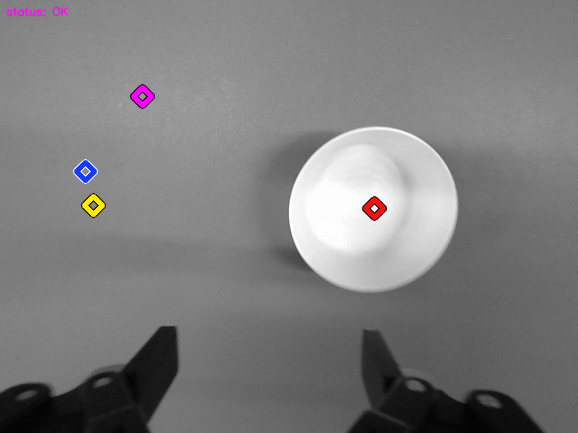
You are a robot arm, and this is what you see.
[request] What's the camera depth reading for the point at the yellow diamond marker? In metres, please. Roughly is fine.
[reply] ~0.30 m.
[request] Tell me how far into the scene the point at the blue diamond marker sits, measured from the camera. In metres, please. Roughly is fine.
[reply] ~0.29 m.
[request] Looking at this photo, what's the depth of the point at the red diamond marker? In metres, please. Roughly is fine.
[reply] ~0.30 m.
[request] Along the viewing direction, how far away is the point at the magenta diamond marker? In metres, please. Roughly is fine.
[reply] ~0.28 m.
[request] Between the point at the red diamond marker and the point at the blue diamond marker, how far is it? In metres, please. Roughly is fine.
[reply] ~0.25 m.
